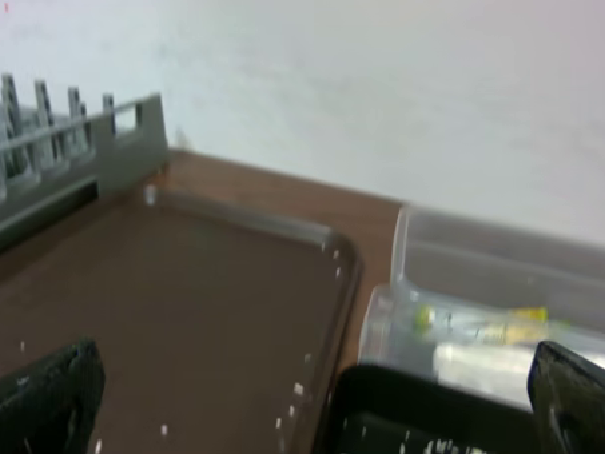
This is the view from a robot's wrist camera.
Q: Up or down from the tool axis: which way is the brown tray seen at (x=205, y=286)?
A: You'd move down.
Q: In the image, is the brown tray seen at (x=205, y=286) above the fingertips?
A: Yes.
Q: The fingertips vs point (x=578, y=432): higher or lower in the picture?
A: In the picture, the fingertips appear higher than point (x=578, y=432).
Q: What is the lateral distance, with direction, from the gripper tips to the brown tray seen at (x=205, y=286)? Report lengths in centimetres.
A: Maybe 9.7 centimeters to the left.
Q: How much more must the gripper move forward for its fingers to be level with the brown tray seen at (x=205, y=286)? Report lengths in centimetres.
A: About 26.1 centimeters along the axis.
